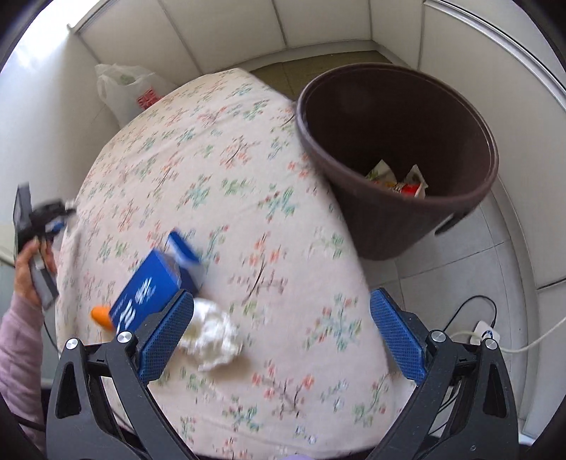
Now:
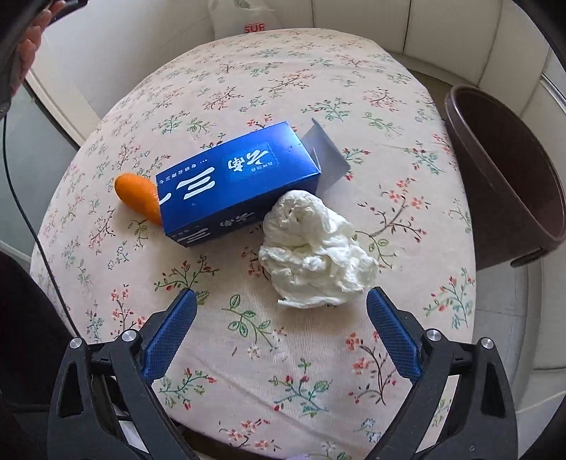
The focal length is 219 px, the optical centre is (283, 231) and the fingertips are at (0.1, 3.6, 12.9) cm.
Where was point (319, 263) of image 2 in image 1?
[203, 343]
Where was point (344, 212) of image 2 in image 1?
[218, 293]
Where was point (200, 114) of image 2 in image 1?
[118, 237]
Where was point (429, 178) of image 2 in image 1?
[285, 223]
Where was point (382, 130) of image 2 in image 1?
[237, 194]
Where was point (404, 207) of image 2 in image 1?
[264, 267]
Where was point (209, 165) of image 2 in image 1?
[128, 299]
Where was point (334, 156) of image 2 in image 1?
[193, 259]
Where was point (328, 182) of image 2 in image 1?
[201, 274]
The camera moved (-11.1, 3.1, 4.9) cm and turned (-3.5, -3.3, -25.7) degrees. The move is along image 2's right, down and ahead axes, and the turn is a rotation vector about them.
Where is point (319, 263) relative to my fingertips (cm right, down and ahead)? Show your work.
Same point in image 1: (203, 343)
Lens distortion: too large to triangulate
Depth by eye ≈ 11.8 cm
Right of the camera = (x - centre x) × depth / focal length = (319 - 283) × 11.8 / 219 = 1.9 cm
Down from the camera = (y - centre y) × depth / focal length = (263 - 231) × 11.8 / 219 = 1.7 cm
Offset = (right, down, depth) - fingertips = (1.9, 1.7, 11.8) - (0.1, 3.6, 12.9) = (1.8, -1.9, -1.1) cm
Would the fingertips close on that exact spot? no
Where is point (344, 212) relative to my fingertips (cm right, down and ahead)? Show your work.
Same point in image 1: (218, 293)
Lens distortion: small
Corrected for the turn = (218, 293) rotated by (3.5, 3.3, 25.7) degrees = (215, 248)
Disparity in x = 215 - 344 = -129 px
Pixels from centre = 215 - 283 = -68 px
Depth = (focal length × move right - pixels from centre × move ahead) / disparity = (219 × (-11.1) - (-68) × 4.9) / (-129) = (-2430.9 - (-333.2)) / (-129) = -2097.7 / (-129) = 16.3 cm
Right of the camera ≈ 4.7 cm
Down from the camera ≈ -1.5 cm
Offset = (right, down, depth) - fingertips = (4.7, -1.5, 16.3) - (0.1, 3.6, 12.9) = (4.6, -5.1, 3.4) cm
Would the fingertips close on that exact spot? no
